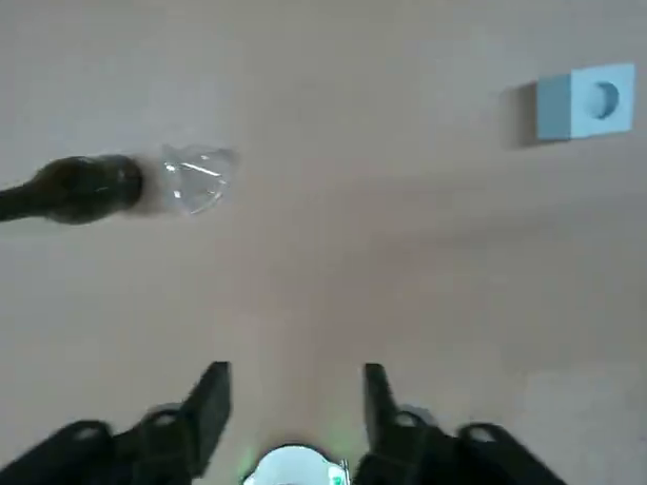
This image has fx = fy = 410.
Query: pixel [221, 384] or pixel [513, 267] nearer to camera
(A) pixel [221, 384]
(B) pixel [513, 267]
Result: A
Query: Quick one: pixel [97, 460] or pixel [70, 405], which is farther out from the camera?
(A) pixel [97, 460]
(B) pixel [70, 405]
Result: B
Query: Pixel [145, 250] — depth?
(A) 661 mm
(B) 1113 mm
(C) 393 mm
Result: A
